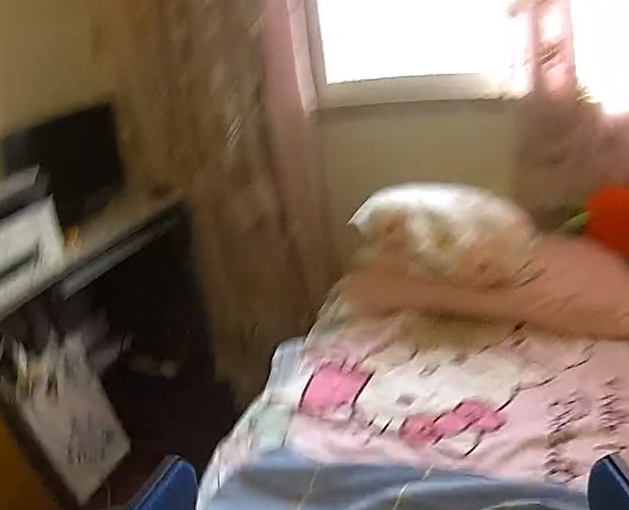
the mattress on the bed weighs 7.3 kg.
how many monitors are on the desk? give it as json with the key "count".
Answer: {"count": 1}
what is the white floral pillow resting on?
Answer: a plain pinkish-orange pillow
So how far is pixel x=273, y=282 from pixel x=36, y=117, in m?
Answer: 1.04
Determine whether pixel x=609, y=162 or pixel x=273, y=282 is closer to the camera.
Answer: pixel x=609, y=162
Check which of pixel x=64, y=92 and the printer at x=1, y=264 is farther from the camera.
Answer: pixel x=64, y=92
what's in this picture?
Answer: a slightly blurry bedroom with a pink cartoon-print bed by a bright window, long curtains, and a dark desk with a monitor on the left.
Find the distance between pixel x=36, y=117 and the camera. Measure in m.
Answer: 1.42
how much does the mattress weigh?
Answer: the mattress weighs 7.3 kg.
